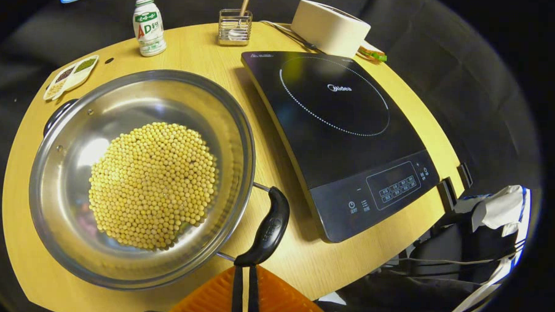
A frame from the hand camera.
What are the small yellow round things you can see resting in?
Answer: A metal pan
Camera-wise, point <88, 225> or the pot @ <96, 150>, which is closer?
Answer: Point <88, 225>.
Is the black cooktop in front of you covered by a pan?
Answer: No, nothing is sitting on the cooktop.
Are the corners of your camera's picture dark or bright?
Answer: Dark
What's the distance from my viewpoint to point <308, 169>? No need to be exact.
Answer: Approximately 217 mm.
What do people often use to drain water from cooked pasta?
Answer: A colander
